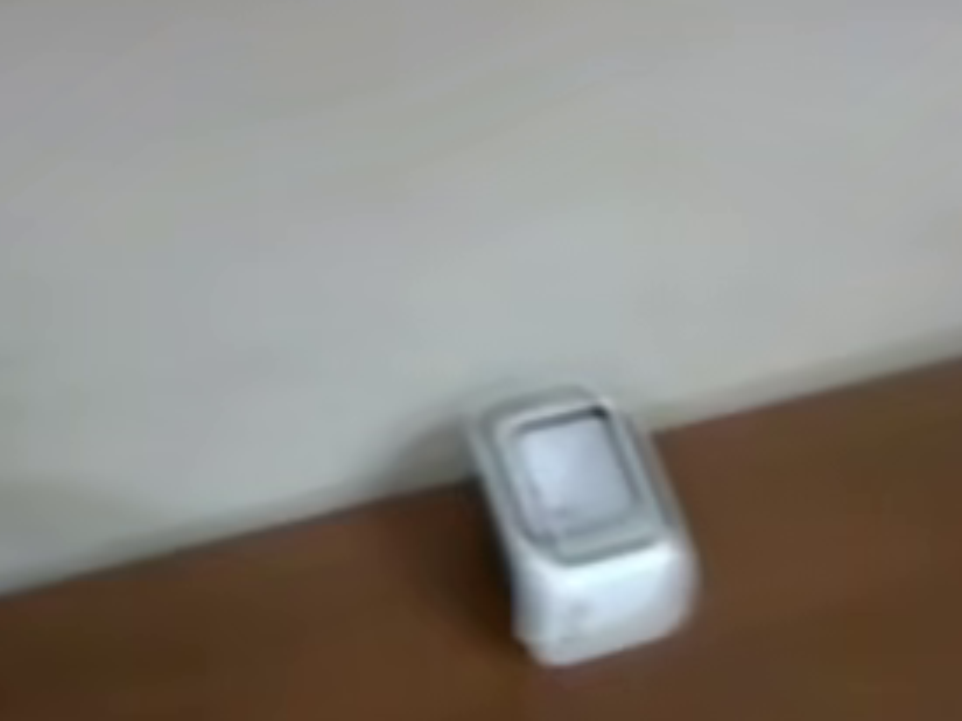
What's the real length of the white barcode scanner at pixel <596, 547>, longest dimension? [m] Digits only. 0.147
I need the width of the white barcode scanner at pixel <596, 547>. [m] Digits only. 0.096
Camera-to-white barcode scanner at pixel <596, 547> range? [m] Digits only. 0.605
